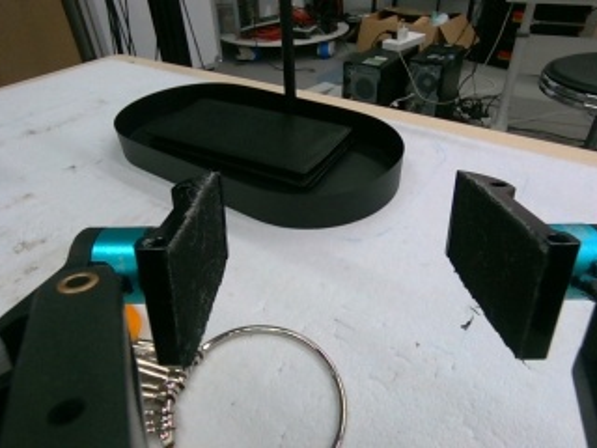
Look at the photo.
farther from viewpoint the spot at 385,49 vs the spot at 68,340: The spot at 385,49.
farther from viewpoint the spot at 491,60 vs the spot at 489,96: The spot at 491,60.
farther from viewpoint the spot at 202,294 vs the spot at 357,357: The spot at 357,357.
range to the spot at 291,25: 36.7 centimeters.
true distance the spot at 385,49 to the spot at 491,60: 116.5 centimeters.
